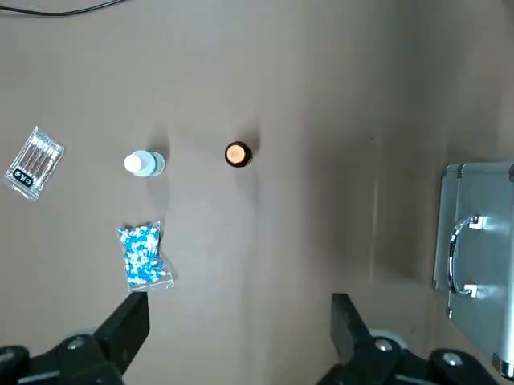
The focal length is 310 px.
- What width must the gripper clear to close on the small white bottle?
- 0.044 metres
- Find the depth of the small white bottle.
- 0.522 metres
